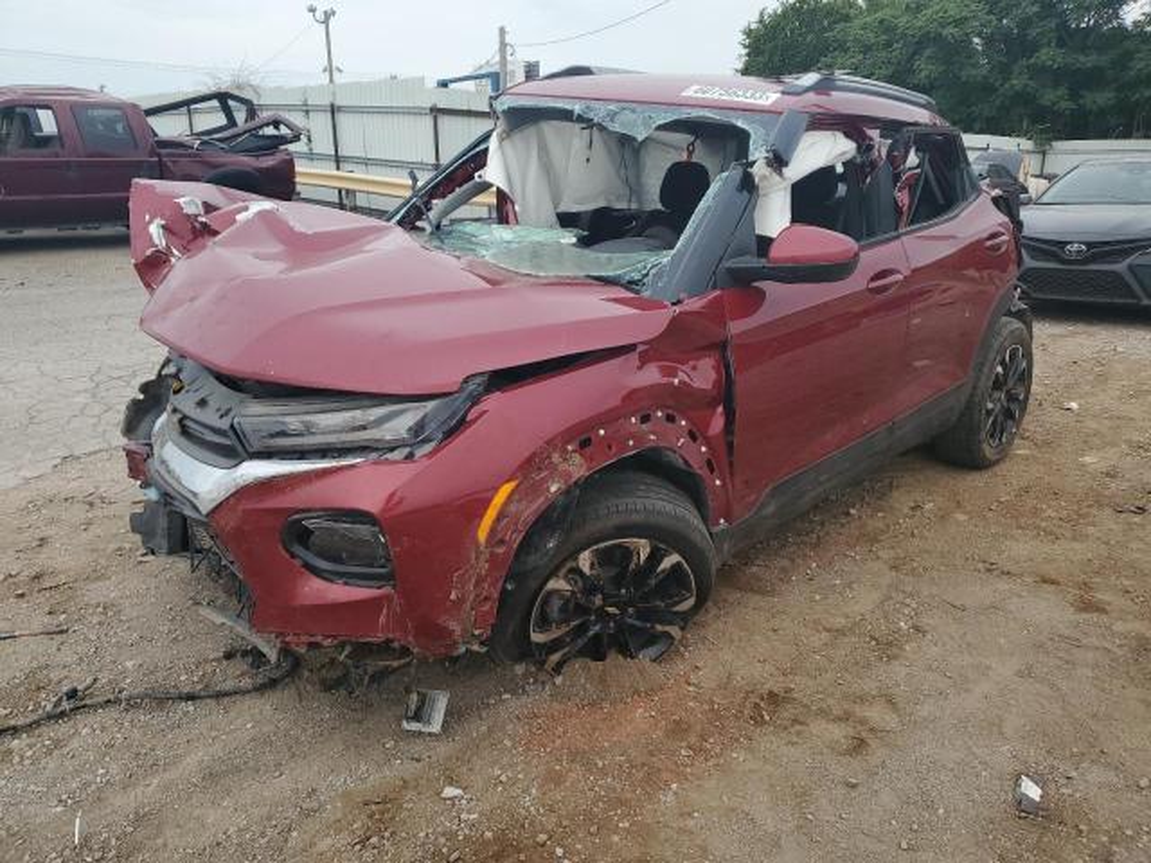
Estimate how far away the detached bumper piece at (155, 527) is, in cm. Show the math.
Opposite edges: (130, 527), (187, 527)
True span ~ 16.9 cm
Apparent span = 187 - 130 = 57 px
Focal length ~ 890 px
Depth = focal length * true span / apparent span = 890 * 16.9 / 57 = 263.9 cm
